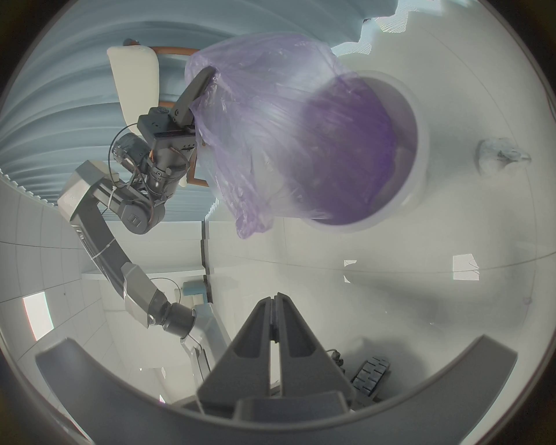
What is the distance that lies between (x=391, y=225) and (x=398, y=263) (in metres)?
0.09

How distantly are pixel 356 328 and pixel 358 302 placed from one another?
89mm

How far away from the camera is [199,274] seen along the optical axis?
122.10 inches

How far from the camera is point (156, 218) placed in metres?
0.22

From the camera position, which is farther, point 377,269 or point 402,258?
point 377,269

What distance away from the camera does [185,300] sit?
2685 millimetres

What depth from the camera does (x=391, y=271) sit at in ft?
0.98

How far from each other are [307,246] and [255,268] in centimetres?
53.6

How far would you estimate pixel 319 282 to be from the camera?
0.50 metres

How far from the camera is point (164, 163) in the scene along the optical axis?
17.8 cm

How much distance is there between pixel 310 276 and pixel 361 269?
0.21m

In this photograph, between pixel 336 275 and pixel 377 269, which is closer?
pixel 377 269

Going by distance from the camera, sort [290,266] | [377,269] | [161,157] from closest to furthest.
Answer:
[161,157]
[377,269]
[290,266]

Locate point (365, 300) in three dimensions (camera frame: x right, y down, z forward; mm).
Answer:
(245, 215, 350)

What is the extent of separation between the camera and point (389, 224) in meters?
0.31

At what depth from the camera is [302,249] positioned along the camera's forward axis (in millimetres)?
584

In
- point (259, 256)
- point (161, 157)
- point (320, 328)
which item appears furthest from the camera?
point (259, 256)

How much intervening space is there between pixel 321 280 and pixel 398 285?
0.26 meters

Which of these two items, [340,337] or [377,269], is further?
[340,337]

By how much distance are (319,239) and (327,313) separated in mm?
264

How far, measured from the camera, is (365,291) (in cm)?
35.4

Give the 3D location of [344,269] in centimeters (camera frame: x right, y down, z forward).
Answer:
(20.4, 14.2, 41.8)

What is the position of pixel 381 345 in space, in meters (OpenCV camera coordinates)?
(0.282, 0.329, 0.278)
